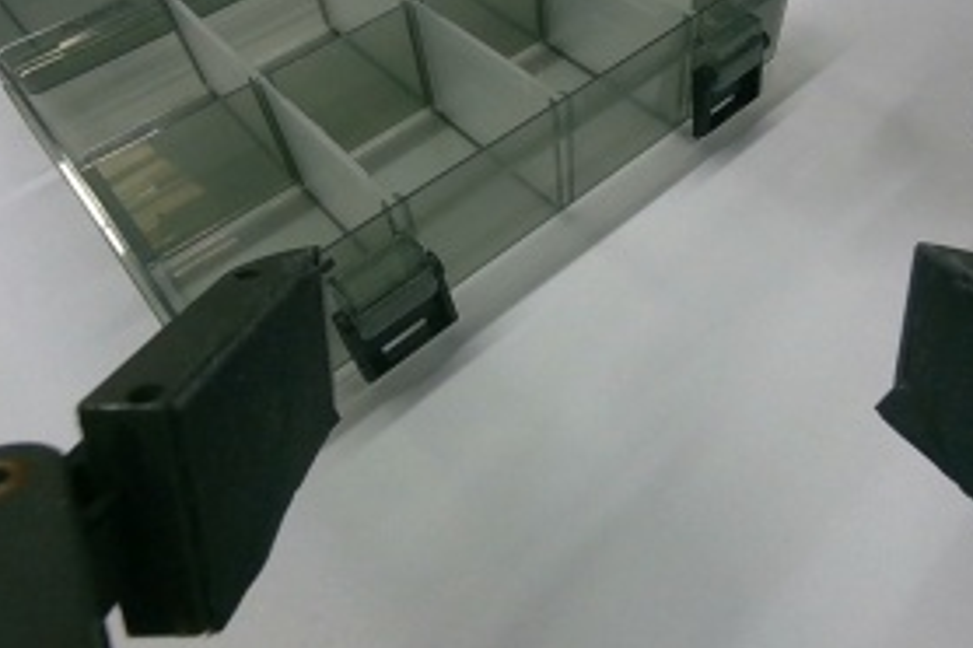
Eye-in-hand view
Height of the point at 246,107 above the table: 4 centimeters
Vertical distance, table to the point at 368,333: 2 centimeters
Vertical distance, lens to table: 16 centimeters
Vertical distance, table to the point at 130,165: 4 centimeters
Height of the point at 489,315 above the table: 0 centimeters
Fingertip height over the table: 7 centimeters
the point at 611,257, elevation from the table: 0 centimeters
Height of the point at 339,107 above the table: 2 centimeters
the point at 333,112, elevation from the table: 2 centimeters
